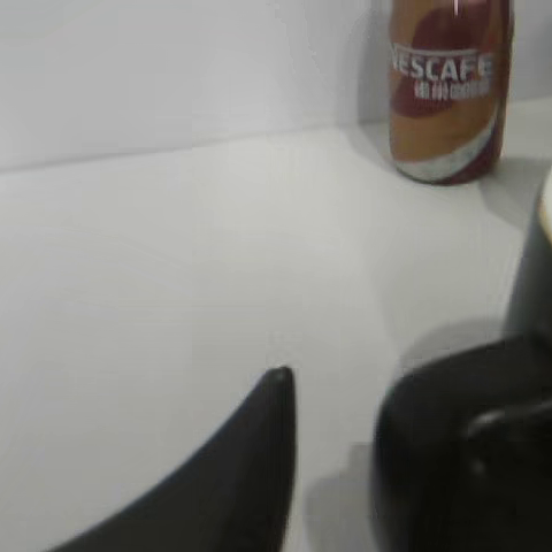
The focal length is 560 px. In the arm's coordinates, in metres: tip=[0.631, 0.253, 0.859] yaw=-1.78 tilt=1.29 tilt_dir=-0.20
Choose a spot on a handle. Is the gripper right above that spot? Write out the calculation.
Handle: at (458, 454)
Spot straight below the gripper: (356, 521)
Gap right in the image ≈ 0.016 m
Gap up in the image ≈ -0.025 m, ignoring height (the point only appears above the landing spot because of the viewpoint)
Image right, in the arm's axes = (cos(yaw), sin(yaw)) = (cos(-1.78), sin(-1.78)) = (-0.208, -0.978)
Image up, in the arm's axes = (-sin(yaw), cos(yaw)) = (0.978, -0.208)
Move = gap right × image right + gap up × image up = 0.016 × (-0.208, -0.978) + (-0.025) × (0.978, -0.208) = (-0.028, -0.010) m
New position = tip + move = (0.631, 0.253) + (-0.028, -0.010) = (0.603, 0.243) m
Length of the move = √((-0.028)² + (-0.010)²) = 0.030 m
Lined up (within 0.02 m)? 0.030 ≥ 0.02, so no
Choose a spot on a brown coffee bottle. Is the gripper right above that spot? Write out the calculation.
Brown coffee bottle: at (450, 45)
Spot straight below the gripper: (356, 521)
Gap right in the image ≈ 0.044 m
Gap up in the image ≈ 0.172 m
Image right, in the arm's axes = (cos(yaw), sin(yaw)) = (cos(-1.78), sin(-1.78)) = (-0.208, -0.978)
Image up, in the arm's axes = (-sin(yaw), cos(yaw)) = (0.978, -0.208)
Move = gap right × image right + gap up × image up = 0.044 × (-0.208, -0.978) + 0.172 × (0.978, -0.208) = (0.159, -0.079) m
New position = tip + move = (0.631, 0.253) + (0.159, -0.079) = (0.790, 0.174) m
Length of the move = √(0.159² + (-0.079)²) = 0.178 m
Lined up (within 0.02 m)? 0.178 ≥ 0.02, so no
